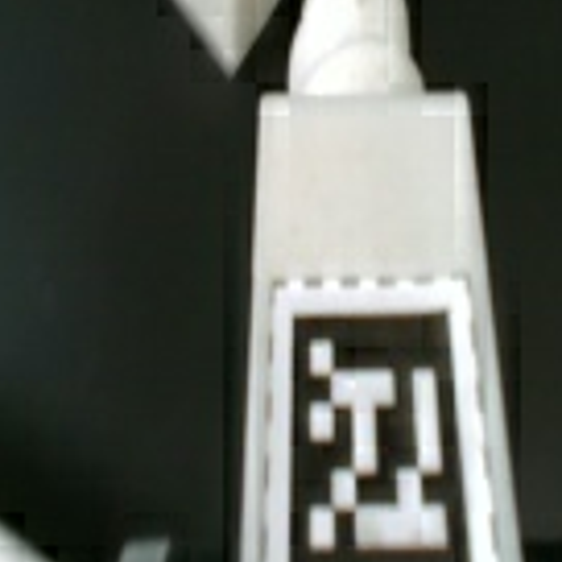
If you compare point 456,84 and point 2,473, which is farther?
point 456,84

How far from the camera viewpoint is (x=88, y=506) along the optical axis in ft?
0.537

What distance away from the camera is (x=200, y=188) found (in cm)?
18.1

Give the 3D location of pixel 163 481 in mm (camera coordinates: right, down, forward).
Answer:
(-29, 28, 166)

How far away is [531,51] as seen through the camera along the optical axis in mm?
200

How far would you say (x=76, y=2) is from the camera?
0.189m

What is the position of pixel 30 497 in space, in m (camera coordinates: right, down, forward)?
(-0.060, 0.029, 0.163)

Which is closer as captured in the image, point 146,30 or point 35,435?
point 35,435

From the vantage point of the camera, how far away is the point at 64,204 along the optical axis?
177mm

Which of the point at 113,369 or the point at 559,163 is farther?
the point at 559,163

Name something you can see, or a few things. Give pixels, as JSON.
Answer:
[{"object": "leg", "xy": [373, 241]}]

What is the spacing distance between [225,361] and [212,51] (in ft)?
0.171

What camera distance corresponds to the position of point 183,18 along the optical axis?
0.191 m

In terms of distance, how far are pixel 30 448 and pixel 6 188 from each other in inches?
1.57

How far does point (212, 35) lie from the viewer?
0.608 ft

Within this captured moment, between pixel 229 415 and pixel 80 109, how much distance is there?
63 millimetres

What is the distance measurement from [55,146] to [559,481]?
5.75 inches

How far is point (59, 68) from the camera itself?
0.605 ft
